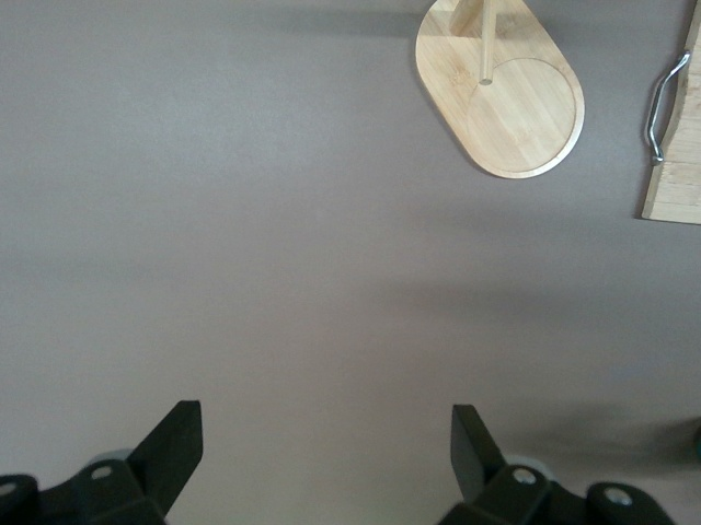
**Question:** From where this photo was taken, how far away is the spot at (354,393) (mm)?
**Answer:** 564 millimeters.

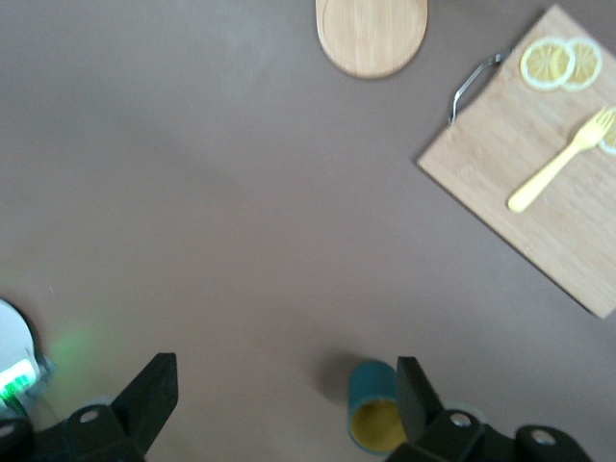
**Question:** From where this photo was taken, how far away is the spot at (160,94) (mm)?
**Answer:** 510 millimeters.

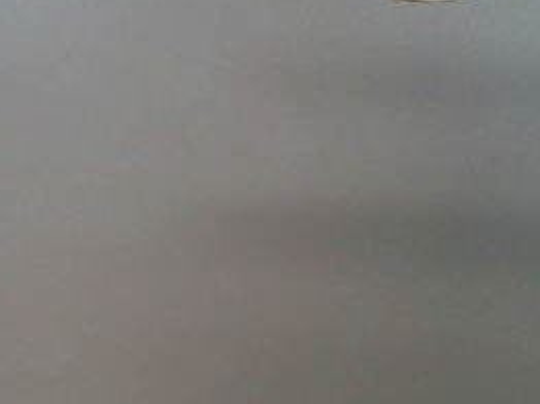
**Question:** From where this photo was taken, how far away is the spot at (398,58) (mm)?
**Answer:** 517 millimeters.

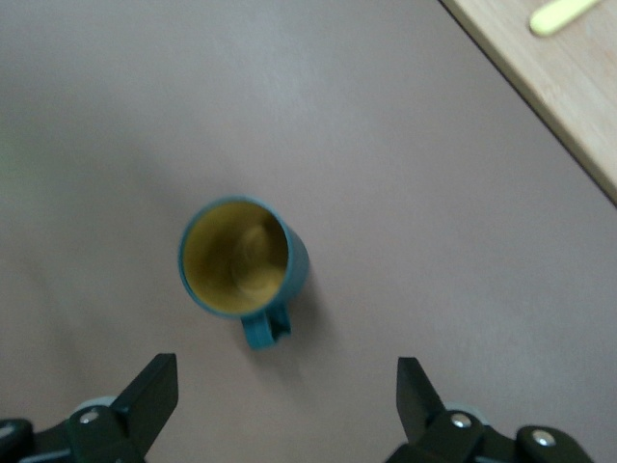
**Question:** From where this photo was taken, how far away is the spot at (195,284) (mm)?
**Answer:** 267 millimeters.

